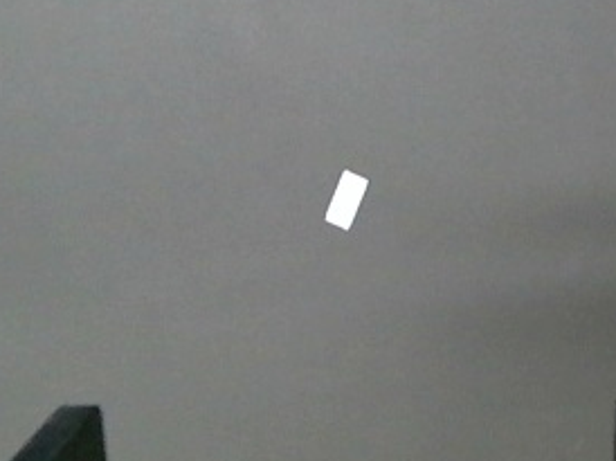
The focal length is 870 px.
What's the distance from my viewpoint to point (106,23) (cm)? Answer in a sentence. From the viewpoint of this photo, point (106,23) is 57.5 cm away.
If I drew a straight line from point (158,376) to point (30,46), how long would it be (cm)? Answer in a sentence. A string stretched from point (158,376) to point (30,46) would measure 23.9 cm.
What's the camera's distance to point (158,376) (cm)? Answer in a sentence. Point (158,376) appears at a camera distance of 63.2 cm.
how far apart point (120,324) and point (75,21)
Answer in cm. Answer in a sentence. As the crow flies, point (120,324) to point (75,21) is 20.6 cm.
